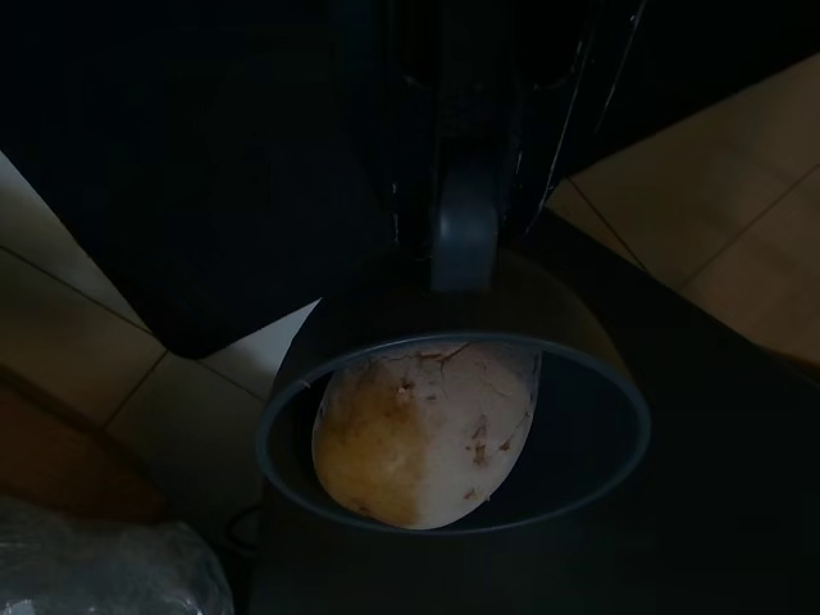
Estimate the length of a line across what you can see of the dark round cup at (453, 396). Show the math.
True size ≈ 7.1 cm
Edges: (262, 417), (629, 377)
Size in pixels = √((629 − 262)² + (417 − 377)²) = 369 px
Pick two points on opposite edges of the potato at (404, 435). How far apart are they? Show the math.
True size ≈ 4.9 cm
Edges: (313, 435), (525, 435)
Size in pixels = 525 − 313 = 212 px
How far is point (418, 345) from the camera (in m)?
0.08
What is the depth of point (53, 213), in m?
0.62
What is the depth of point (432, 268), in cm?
8.1
